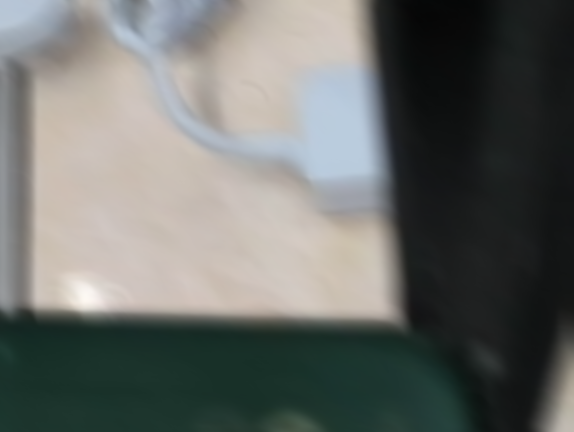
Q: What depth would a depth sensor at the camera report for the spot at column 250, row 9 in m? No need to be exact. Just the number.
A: 0.38
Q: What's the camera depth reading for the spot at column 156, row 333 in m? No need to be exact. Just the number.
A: 0.09
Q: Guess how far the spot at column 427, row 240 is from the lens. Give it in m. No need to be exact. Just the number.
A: 0.11
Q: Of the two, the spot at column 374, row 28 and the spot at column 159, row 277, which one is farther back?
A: spot at column 159, row 277
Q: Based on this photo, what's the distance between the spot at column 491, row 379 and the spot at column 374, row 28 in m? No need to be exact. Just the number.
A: 0.05
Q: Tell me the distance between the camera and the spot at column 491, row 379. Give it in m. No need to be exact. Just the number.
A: 0.09
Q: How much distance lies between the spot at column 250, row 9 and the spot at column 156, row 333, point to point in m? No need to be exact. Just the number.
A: 0.31
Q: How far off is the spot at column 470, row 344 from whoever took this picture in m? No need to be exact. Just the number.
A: 0.09
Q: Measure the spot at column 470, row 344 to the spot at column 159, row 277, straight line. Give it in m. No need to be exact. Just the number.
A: 0.25
